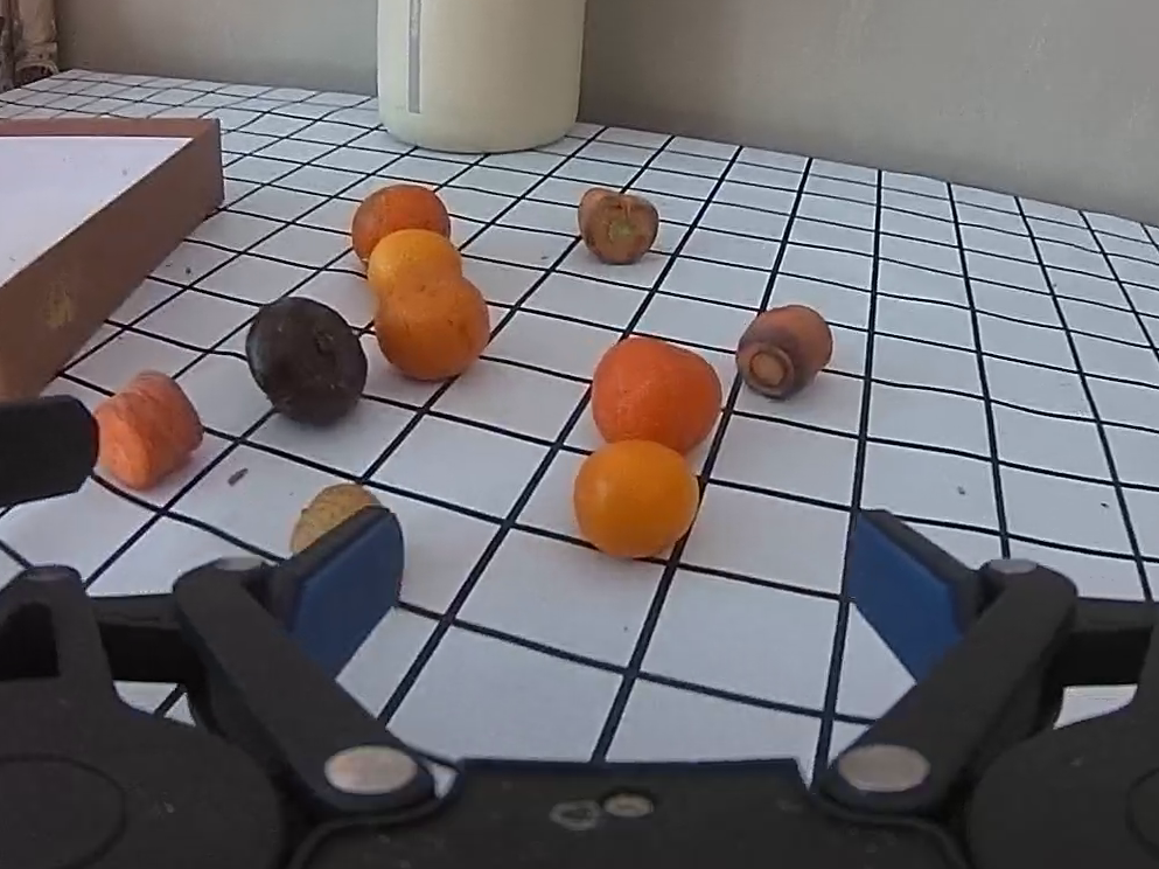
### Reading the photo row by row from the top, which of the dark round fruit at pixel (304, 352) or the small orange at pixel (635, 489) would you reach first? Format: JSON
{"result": "the dark round fruit"}

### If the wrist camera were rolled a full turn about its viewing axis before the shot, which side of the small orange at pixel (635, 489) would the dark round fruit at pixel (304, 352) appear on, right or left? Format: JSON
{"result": "left"}

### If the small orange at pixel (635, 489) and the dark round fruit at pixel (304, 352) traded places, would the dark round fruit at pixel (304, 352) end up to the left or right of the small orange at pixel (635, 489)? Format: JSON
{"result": "right"}

